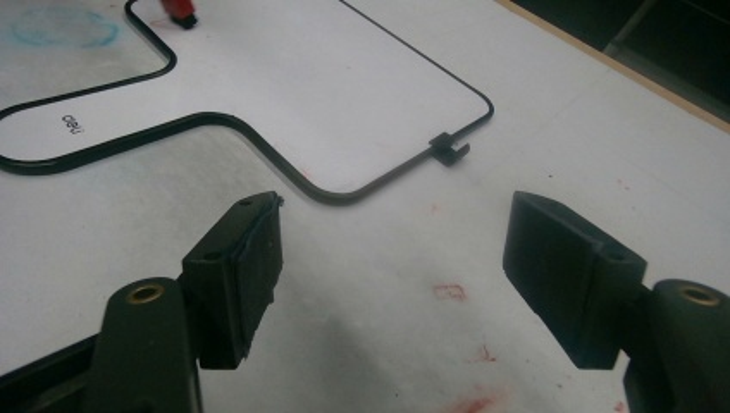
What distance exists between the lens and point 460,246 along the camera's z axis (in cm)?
17.2

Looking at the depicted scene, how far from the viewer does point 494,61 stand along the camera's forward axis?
1.027ft

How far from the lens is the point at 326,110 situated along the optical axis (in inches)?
8.17

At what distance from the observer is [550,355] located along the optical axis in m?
0.147

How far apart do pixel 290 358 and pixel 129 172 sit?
10.2 centimetres

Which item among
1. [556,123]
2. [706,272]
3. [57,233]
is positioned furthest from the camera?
[556,123]

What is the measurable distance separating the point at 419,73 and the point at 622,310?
0.220m

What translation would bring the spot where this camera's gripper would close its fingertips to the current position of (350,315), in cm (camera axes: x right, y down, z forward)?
(-1.4, 3.4, 2.6)

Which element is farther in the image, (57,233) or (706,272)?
(706,272)

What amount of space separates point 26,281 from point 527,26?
441 millimetres

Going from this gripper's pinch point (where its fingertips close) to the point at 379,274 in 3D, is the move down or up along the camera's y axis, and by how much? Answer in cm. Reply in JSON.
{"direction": "down", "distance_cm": 2.1}

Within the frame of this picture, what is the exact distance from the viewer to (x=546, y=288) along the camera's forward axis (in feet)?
0.286

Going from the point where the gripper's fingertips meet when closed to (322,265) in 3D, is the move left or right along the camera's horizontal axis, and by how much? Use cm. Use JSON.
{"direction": "left", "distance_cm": 2.5}

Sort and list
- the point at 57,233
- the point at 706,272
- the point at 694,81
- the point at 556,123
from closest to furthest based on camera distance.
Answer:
the point at 57,233 < the point at 706,272 < the point at 556,123 < the point at 694,81

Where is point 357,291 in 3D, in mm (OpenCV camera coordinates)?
(-3, 33, 145)

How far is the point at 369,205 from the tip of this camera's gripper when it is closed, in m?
0.063

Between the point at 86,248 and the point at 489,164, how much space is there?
0.196 metres

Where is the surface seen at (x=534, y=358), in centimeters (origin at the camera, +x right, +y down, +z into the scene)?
(6.6, 5.9, 14.4)

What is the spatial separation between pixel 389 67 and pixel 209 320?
8.85 inches

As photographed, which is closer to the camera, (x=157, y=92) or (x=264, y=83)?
(x=157, y=92)

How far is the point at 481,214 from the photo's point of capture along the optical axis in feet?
0.621

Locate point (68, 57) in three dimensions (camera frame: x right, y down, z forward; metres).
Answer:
(-0.153, -0.077, 0.192)

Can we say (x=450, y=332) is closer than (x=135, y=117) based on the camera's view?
Yes

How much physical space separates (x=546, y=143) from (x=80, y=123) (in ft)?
0.851

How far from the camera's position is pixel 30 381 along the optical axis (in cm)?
5.5

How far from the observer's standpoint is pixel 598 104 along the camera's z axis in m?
0.307

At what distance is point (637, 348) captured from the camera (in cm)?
6.6
